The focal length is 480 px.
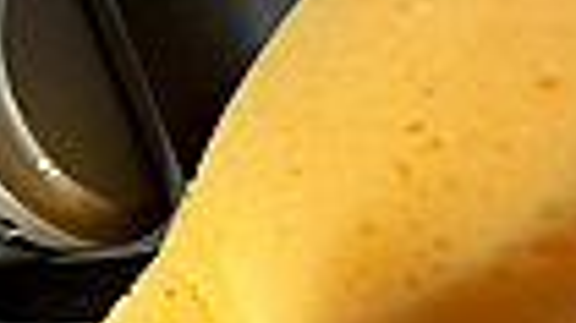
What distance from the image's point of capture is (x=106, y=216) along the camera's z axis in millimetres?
161

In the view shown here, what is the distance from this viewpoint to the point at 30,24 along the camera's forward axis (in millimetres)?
145

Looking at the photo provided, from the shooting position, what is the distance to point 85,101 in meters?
0.16

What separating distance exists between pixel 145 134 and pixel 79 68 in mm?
33

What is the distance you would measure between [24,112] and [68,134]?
0.054ft

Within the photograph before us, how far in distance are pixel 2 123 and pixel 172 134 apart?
0.193ft

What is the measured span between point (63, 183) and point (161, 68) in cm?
5.6

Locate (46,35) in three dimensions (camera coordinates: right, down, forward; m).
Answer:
(-0.080, -0.042, 0.150)

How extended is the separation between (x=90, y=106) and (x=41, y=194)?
36 millimetres

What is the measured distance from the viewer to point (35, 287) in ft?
0.88

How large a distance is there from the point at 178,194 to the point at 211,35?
0.06m

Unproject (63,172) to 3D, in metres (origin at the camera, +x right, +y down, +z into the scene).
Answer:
(-0.072, 0.003, 0.146)

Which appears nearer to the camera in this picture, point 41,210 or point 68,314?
point 41,210

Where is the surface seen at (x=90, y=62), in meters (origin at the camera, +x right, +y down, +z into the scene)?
(-0.070, -0.035, 0.164)

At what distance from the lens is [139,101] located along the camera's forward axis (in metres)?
0.17

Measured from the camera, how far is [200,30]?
18.2cm

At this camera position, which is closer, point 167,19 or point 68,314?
point 167,19

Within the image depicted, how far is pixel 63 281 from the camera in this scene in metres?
0.27

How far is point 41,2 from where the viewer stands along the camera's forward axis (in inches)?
5.94

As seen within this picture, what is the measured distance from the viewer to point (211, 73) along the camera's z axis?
7.34 inches
